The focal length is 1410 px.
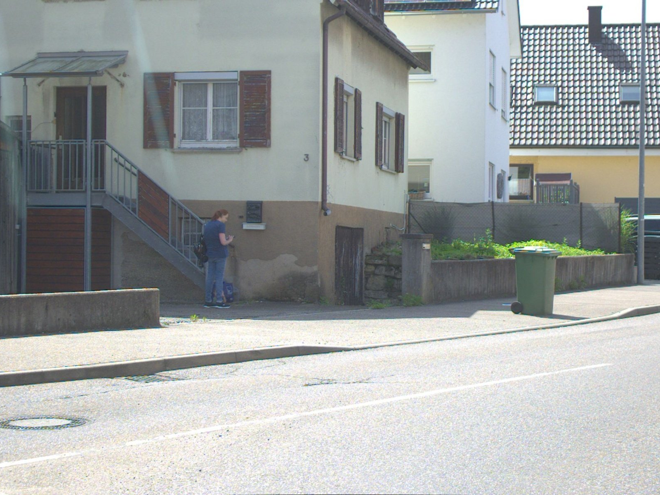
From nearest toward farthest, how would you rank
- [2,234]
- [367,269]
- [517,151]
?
[2,234] → [367,269] → [517,151]

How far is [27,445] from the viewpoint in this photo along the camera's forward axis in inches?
366

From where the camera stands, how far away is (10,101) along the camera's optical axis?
25.6 m

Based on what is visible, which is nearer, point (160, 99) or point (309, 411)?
point (309, 411)

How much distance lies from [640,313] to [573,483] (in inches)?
611

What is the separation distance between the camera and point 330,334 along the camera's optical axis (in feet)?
59.5

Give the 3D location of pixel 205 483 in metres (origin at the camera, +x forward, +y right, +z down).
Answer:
(7.88, -0.70, 1.30)

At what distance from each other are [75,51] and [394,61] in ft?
24.4

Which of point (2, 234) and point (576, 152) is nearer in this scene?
point (2, 234)

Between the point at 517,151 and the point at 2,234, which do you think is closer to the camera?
the point at 2,234

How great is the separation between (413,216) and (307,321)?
509 inches

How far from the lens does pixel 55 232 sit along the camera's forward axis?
24352 mm

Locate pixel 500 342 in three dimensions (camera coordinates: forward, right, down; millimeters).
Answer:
(17957, 2175, 1197)

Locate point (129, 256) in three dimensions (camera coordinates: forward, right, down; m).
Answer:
(25.15, -3.57, 0.15)

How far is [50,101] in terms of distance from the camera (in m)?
25.5

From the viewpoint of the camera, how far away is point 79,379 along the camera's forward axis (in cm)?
1331

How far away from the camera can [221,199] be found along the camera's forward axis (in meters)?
24.8

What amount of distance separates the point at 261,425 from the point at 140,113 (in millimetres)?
15742

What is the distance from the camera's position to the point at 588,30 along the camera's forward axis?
168 ft

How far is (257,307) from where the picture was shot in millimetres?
23157

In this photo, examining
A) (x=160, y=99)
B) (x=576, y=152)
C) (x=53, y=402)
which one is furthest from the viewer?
(x=576, y=152)

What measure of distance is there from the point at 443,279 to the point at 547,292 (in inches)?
87.3

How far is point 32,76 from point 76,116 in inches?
62.8
